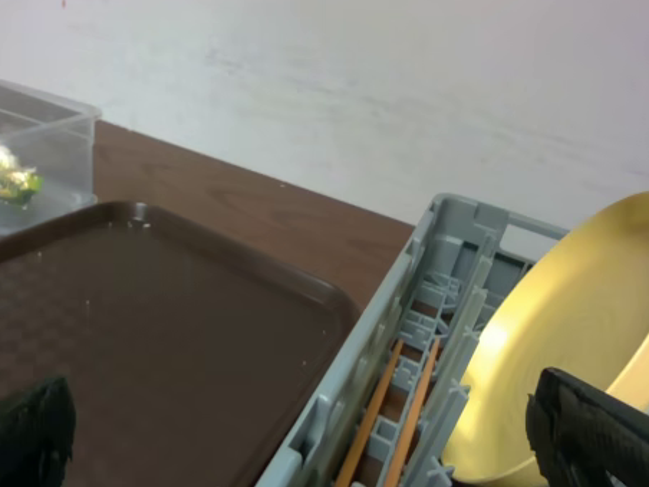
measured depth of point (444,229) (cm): 46.9
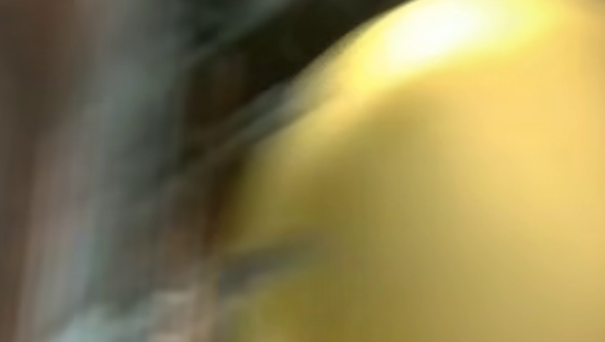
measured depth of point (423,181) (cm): 31.5
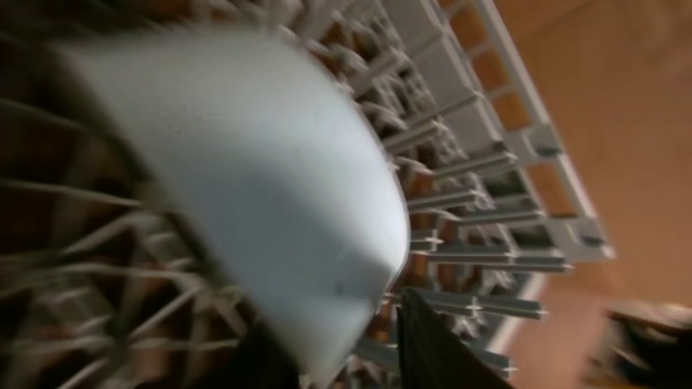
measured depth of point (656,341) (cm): 142.9
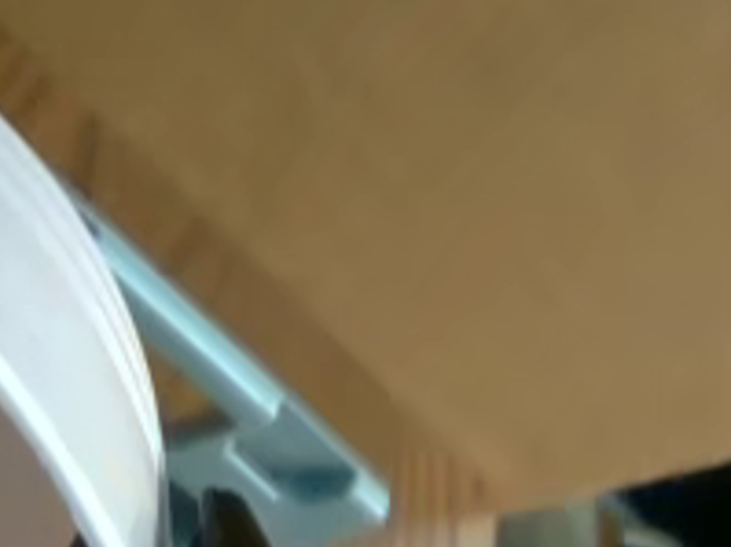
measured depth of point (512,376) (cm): 51.1
